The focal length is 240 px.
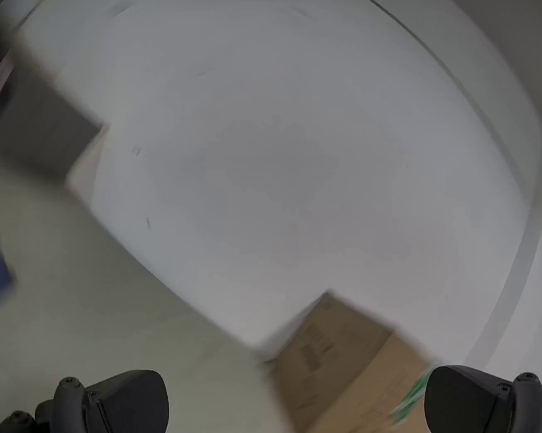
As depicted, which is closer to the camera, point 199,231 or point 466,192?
point 199,231

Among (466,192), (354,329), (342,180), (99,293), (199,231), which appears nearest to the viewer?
(99,293)

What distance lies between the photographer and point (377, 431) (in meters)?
0.510

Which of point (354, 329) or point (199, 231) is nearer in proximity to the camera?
point (354, 329)

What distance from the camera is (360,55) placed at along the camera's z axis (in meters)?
1.322

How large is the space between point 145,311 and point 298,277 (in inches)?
28.89

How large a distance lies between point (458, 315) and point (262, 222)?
1552 mm

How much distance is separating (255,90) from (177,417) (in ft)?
4.647

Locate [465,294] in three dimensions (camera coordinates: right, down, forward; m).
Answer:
(1.426, 0.523, 1.259)

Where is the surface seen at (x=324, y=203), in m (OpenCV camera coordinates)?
(0.275, -0.070, 1.200)

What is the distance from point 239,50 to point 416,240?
62.18 inches

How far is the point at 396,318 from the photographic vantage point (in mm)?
1188

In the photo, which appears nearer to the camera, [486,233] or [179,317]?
[179,317]

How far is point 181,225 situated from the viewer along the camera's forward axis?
3.658 feet

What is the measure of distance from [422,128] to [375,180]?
0.590 m

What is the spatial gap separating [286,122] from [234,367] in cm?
117.4

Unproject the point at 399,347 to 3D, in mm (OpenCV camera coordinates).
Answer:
(377, 381, 549)

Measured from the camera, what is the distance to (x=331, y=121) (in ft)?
4.091

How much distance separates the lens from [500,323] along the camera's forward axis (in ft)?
3.766

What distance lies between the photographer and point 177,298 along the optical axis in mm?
1007

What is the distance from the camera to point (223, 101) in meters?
1.190

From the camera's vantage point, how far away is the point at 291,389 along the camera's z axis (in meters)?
0.776

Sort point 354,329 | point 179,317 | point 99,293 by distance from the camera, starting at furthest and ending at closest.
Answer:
1. point 179,317
2. point 354,329
3. point 99,293
